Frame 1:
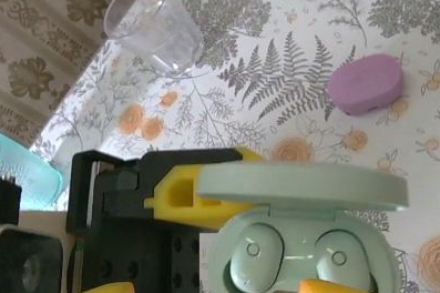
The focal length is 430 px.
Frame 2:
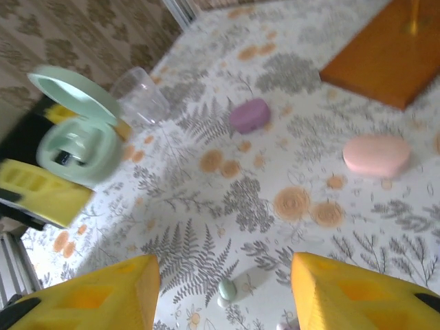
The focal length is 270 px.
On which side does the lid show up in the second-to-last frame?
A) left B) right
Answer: B)
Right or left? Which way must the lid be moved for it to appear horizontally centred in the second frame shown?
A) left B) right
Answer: B)
